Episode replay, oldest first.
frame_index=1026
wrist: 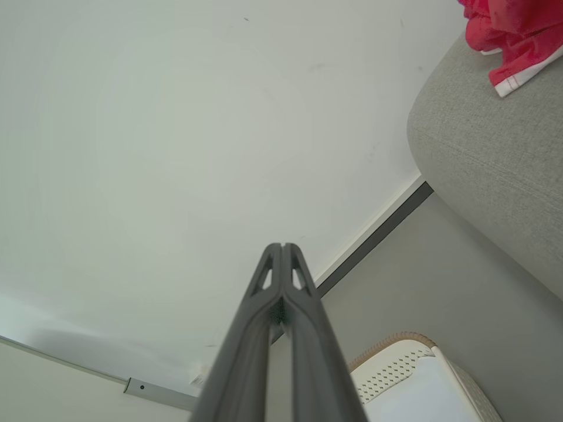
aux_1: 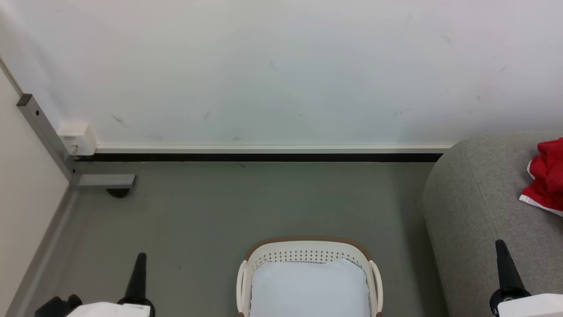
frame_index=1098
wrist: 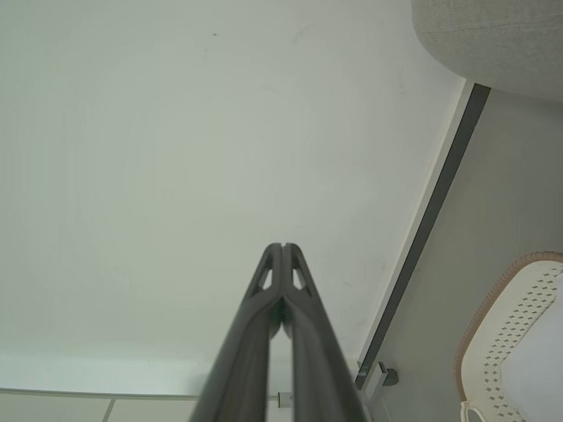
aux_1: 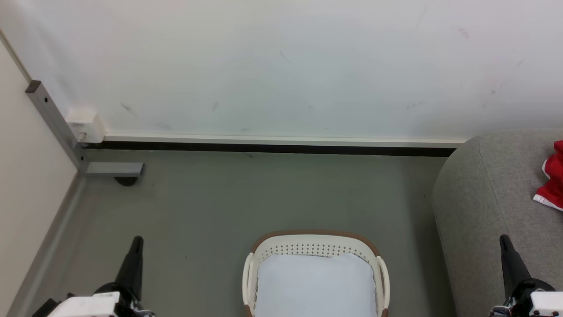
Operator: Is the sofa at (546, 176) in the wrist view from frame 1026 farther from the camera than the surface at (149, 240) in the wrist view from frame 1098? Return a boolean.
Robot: false
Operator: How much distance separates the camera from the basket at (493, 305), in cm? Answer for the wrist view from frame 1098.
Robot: 41.6
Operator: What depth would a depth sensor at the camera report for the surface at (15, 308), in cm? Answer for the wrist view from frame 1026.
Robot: 87.0
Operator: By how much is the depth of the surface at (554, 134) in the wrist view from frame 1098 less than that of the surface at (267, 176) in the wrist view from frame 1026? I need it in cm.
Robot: 23.0
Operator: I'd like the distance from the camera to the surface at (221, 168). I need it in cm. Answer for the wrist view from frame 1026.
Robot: 69.5
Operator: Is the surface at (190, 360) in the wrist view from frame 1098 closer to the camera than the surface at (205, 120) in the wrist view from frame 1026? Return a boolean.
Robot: false
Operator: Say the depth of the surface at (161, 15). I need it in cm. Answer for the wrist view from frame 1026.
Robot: 55.0
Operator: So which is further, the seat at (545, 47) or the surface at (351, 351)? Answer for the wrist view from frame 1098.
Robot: surface at (351, 351)
